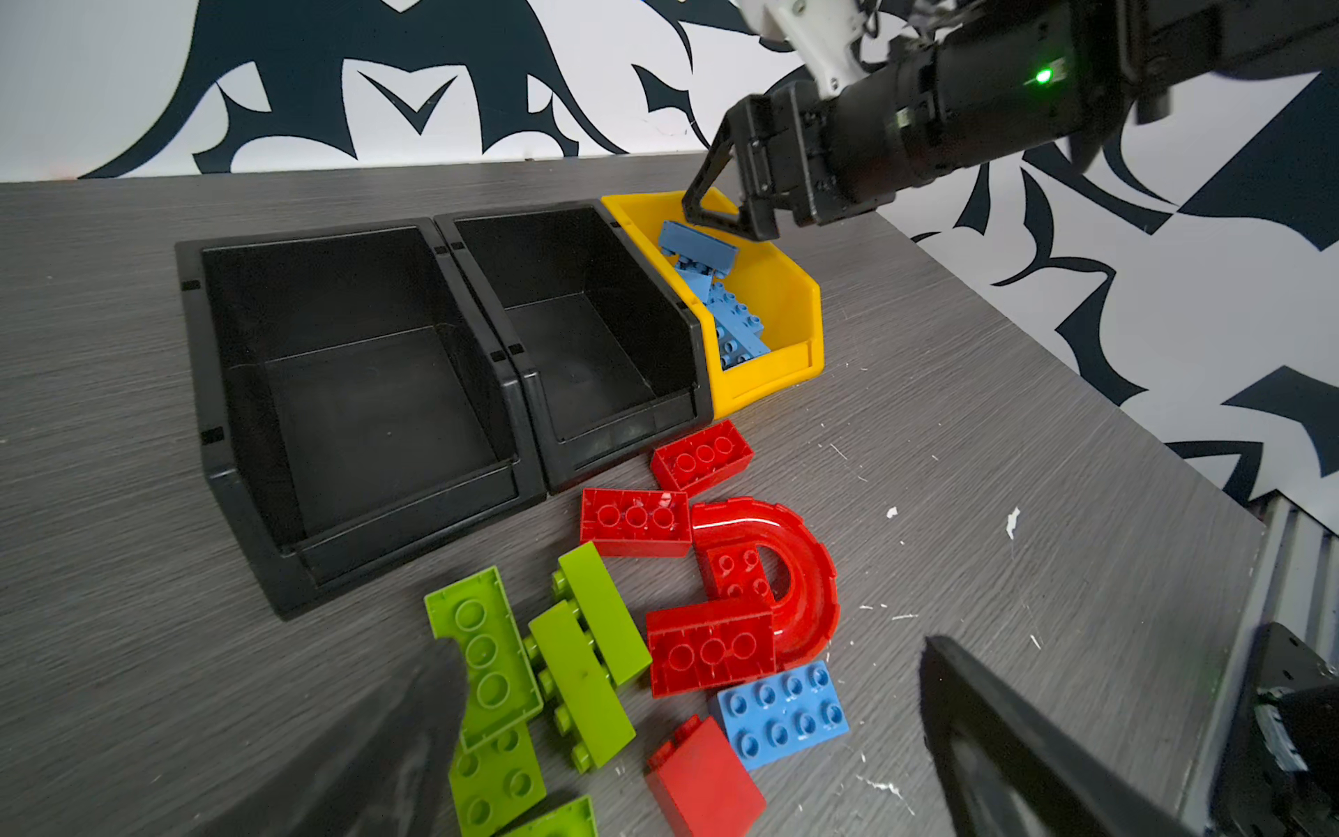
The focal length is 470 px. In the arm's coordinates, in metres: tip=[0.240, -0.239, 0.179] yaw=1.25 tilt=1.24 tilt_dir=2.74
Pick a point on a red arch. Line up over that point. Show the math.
Red arch: pixel (741, 521)
Spot straight below the gripper: (590, 787)
Error right in the image ≈ 0.079 m
Error up in the image ≈ 0.127 m
Image right, in the arm's axes = (cos(yaw), sin(yaw)) = (cos(1.25), sin(1.25)) = (0.315, 0.949)
Image up, in the arm's axes = (-sin(yaw), cos(yaw)) = (-0.949, 0.315)
Move = error right · image right + error up · image up = 0.079 · (0.315, 0.949) + 0.127 · (-0.949, 0.315) = (-0.096, 0.115) m
Goal = tip + move = (0.240, -0.239) + (-0.096, 0.115) = (0.144, -0.124) m
Length of the move = √((-0.096)² + 0.115²) = 0.150 m
Already lined up (within 0.02 m)? 0.150 ≥ 0.02, so no
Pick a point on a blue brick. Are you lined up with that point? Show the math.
Blue brick: pixel (778, 716)
Spot straight below the gripper: (590, 787)
Error right in the image ≈ 0.090 m
Error up in the image ≈ 0.026 m
Image right, in the arm's axes = (cos(yaw), sin(yaw)) = (cos(1.25), sin(1.25)) = (0.315, 0.949)
Image up, in the arm's axes = (-sin(yaw), cos(yaw)) = (-0.949, 0.315)
Move = error right · image right + error up · image up = 0.090 · (0.315, 0.949) + 0.026 · (-0.949, 0.315) = (0.004, 0.094) m
Goal = tip + move = (0.240, -0.239) + (0.004, 0.094) = (0.244, -0.145) m
Length of the move = √(0.004² + 0.094²) = 0.094 m
Lined up (within 0.02 m)? 0.094 ≥ 0.02, so no
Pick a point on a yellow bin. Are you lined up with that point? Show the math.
Yellow bin: pixel (769, 283)
Spot straight below the gripper: (590, 787)
Error right in the image ≈ 0.103 m
Error up in the image ≈ 0.311 m
Image right, in the arm's axes = (cos(yaw), sin(yaw)) = (cos(1.25), sin(1.25)) = (0.315, 0.949)
Image up, in the arm's axes = (-sin(yaw), cos(yaw)) = (-0.949, 0.315)
Move = error right · image right + error up · image up = 0.103 · (0.315, 0.949) + 0.311 · (-0.949, 0.315) = (-0.263, 0.196) m
Goal = tip + move = (0.240, -0.239) + (-0.263, 0.196) = (-0.023, -0.043) m
Length of the move = √((-0.263)² + 0.196²) = 0.328 m
Lined up (within 0.02 m)? 0.328 ≥ 0.02, so no
